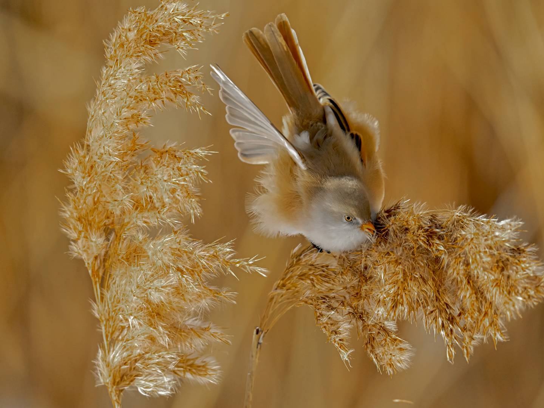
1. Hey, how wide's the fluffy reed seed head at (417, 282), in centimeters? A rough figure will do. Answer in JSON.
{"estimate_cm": 9}
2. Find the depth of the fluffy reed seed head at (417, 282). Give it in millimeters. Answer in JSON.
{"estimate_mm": 364}
